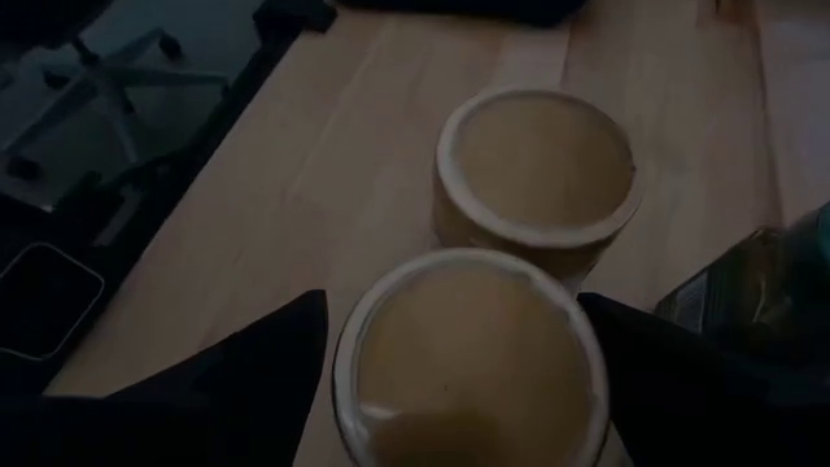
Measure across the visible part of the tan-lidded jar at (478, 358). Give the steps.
Actual size ~ 5.5 cm
Opposite edges: (335, 358), (602, 358)
Size in pixels = 602 - 335 = 267 px
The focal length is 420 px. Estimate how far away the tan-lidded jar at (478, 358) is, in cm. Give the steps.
Depth = focal length * actual size / size in pixels = 420 * 5.5 / 267 = 8.7 cm
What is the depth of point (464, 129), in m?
0.123
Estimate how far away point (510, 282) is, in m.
0.095
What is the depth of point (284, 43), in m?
0.317
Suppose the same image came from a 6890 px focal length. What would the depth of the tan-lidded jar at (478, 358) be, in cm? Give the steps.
Depth = focal length * actual size / size in pixels = 6890 * 5.5 / 267 = 141.9 cm
